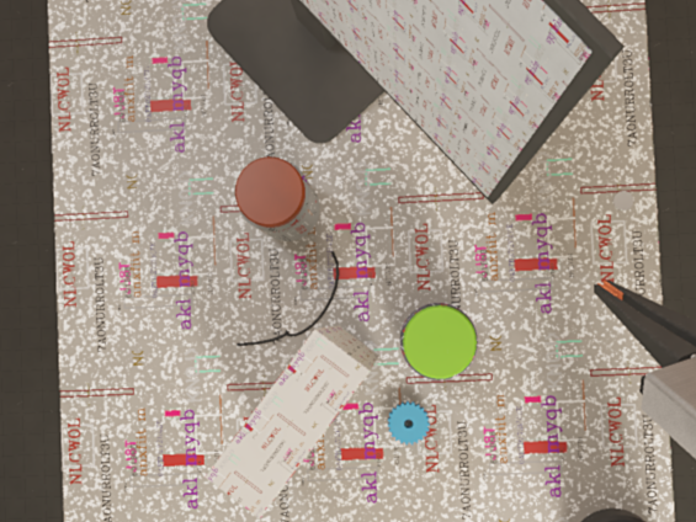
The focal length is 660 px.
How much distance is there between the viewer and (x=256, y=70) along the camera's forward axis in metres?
0.82

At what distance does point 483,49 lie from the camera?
1.302 ft

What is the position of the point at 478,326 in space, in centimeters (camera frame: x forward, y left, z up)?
(78.0, -15.7, -7.9)

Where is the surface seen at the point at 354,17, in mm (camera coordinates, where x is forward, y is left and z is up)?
(573, -6, 207)

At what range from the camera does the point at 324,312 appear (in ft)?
2.60

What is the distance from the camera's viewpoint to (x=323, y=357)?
22.24 inches

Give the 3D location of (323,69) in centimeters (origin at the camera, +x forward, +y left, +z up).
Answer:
(81.2, 2.9, 23.2)

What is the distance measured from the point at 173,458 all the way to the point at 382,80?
1.661 ft

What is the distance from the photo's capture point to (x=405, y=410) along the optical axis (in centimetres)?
76.2

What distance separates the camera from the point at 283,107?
812 mm

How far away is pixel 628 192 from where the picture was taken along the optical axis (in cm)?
77.7

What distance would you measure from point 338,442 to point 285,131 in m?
0.39

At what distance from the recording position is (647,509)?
0.75 m

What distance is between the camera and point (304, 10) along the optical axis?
0.75 metres

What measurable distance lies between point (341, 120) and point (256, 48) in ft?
0.45
